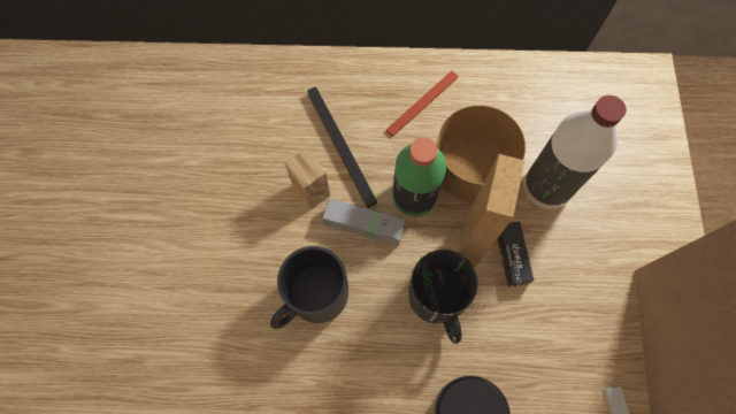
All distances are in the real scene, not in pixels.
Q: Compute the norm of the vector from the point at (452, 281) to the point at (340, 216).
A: 0.165 m.
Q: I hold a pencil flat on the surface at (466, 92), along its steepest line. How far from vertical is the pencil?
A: 90 deg.
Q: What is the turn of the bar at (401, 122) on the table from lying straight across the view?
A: 45 deg.
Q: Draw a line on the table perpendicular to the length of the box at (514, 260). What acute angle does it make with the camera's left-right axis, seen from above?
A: 6 deg.
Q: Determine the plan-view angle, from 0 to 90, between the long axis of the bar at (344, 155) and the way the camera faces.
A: 25 deg.
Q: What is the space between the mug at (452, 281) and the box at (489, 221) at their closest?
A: 0.013 m.
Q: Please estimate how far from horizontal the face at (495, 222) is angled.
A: 90 deg.
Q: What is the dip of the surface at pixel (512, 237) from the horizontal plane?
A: 0 deg.
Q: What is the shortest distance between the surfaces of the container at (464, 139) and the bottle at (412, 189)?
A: 0.004 m.
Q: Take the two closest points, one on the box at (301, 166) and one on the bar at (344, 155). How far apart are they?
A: 0.037 m.
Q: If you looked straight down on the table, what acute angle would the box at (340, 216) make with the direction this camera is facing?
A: 72 deg.
